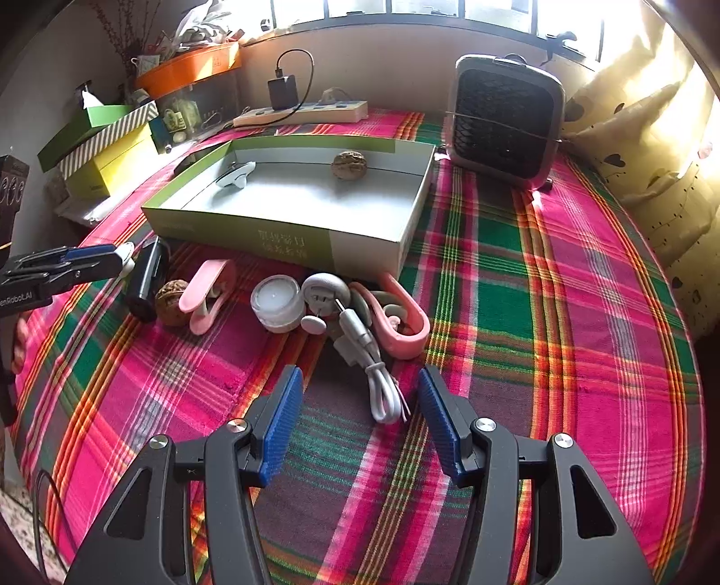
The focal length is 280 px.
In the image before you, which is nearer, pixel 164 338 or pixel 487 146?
pixel 164 338

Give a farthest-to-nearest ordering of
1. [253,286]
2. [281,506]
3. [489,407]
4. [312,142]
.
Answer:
[312,142], [253,286], [489,407], [281,506]

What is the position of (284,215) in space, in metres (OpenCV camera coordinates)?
(-0.061, -0.071, 0.215)

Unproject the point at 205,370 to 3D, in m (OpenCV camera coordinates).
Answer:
(-0.085, 0.038, 0.134)

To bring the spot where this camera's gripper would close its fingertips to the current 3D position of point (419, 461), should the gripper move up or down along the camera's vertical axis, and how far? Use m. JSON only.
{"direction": "down", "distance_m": 0.033}

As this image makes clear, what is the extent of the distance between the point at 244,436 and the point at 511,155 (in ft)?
0.960

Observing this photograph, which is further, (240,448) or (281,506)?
(281,506)

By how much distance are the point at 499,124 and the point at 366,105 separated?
0.299 m

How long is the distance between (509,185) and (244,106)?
68.2cm

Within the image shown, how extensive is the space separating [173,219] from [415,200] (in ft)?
0.626

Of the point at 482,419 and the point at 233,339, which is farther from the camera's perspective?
the point at 233,339

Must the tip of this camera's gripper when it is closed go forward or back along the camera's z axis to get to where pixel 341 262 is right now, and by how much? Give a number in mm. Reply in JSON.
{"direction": "forward", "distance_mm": 32}

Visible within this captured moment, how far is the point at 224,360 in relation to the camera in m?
0.138

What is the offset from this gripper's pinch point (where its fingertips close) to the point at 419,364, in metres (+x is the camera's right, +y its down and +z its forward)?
(0.029, -0.006, 0.003)

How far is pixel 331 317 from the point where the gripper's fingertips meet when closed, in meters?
0.033

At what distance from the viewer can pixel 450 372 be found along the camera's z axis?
129 mm

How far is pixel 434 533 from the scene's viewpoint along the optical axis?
0.270 ft

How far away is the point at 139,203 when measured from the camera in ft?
0.936

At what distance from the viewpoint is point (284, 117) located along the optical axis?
0.400 metres

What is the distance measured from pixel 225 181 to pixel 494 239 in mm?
254

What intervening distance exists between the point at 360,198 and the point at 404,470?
19.9 centimetres

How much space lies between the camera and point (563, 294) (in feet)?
0.504

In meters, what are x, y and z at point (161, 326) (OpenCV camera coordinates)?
(-0.133, 0.016, 0.154)

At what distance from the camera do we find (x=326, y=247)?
155 millimetres

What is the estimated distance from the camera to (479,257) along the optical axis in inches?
6.98

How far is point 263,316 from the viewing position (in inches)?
5.30

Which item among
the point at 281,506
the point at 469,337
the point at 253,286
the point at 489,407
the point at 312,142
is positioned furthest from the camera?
the point at 312,142
